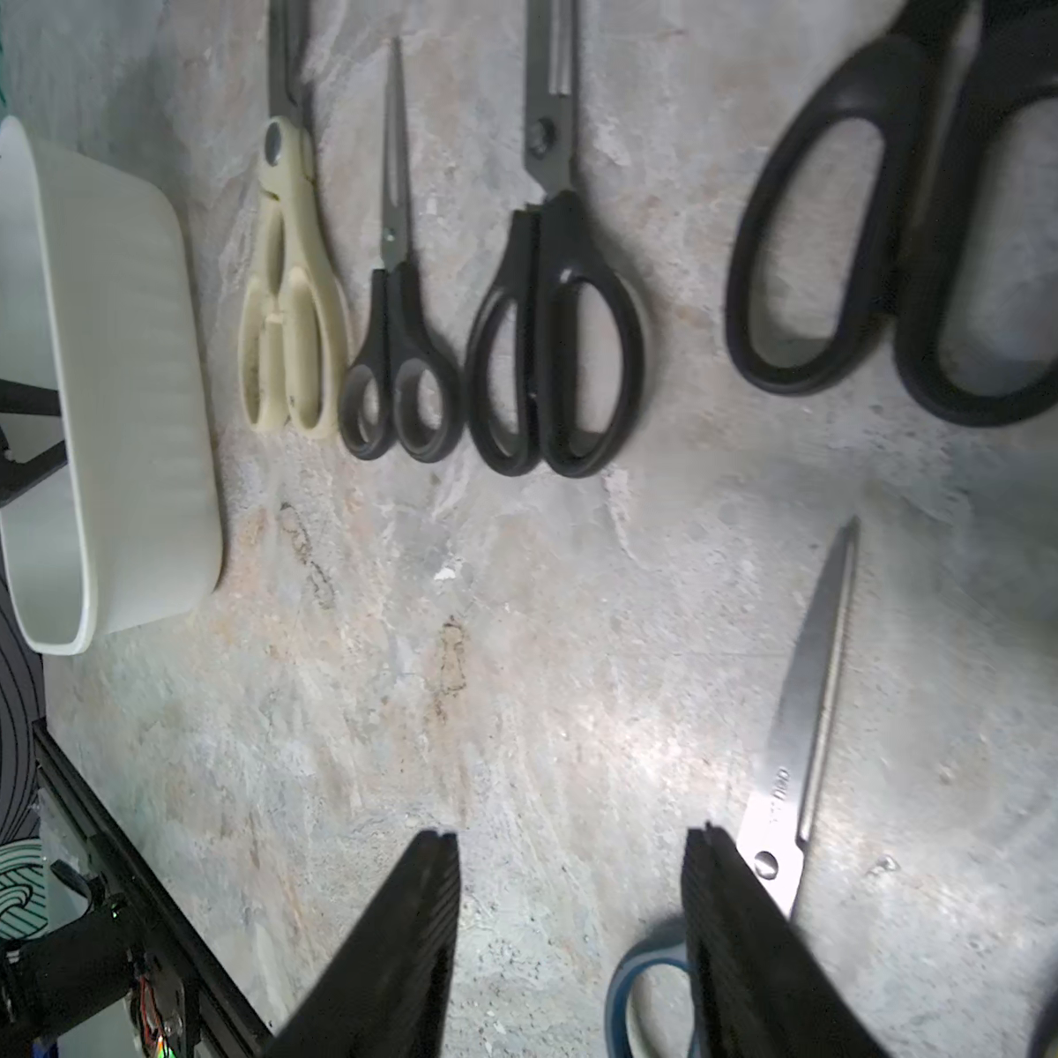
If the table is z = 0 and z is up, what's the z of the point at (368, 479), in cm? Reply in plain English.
It's 0.0 centimetres up.
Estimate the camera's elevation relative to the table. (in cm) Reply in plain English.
The camera is at 14.4 centimetres.
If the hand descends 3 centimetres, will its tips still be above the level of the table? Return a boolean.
true
